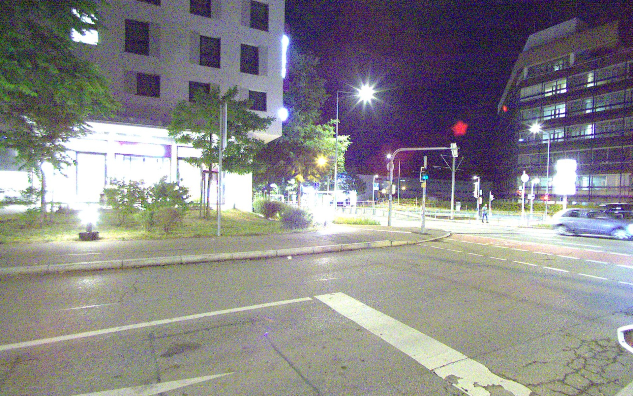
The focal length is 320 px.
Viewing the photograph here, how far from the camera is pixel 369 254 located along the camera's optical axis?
8.19 metres

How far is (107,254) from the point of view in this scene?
21.5ft

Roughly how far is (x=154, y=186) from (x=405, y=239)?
29.0 ft

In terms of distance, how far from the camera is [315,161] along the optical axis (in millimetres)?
31699

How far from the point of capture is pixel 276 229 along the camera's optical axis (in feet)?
35.8

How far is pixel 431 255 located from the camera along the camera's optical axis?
8.45 meters

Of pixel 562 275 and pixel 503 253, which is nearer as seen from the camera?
pixel 562 275

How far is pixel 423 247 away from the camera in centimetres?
1003

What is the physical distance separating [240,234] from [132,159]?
12931mm

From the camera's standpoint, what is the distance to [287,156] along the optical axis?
117 feet

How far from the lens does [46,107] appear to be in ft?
31.4

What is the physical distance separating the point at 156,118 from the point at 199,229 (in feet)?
38.9

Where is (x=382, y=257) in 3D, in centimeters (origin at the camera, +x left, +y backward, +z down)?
(-156, -794, 134)

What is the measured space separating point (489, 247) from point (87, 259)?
1085 centimetres

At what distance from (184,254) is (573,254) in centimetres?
1037

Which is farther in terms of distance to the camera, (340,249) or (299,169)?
(299,169)

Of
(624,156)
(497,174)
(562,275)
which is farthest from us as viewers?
(497,174)

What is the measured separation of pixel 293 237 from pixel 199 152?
5.70m

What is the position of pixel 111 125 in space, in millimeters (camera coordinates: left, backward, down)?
(10636, -16617, -3697)

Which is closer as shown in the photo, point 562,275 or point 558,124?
point 562,275

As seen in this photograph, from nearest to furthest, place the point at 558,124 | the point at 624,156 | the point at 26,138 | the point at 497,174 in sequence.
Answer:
the point at 26,138 → the point at 624,156 → the point at 558,124 → the point at 497,174

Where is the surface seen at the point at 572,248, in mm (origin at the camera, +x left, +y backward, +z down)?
(-8042, -10306, 1486)

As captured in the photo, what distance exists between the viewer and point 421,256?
27.2ft
